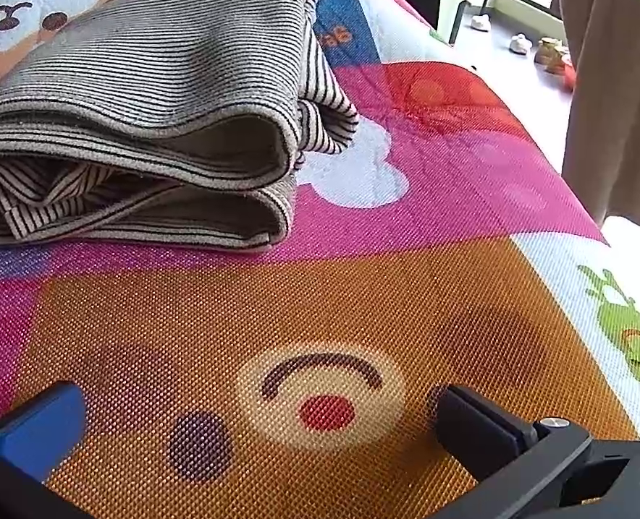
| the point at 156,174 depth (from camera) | 18.6 centimetres. |
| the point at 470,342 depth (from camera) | 18.4 centimetres. |
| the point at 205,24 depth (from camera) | 24.1 centimetres. |
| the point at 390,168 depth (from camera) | 27.8 centimetres. |
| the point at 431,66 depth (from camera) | 37.9 centimetres. |
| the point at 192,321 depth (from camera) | 18.3 centimetres. |
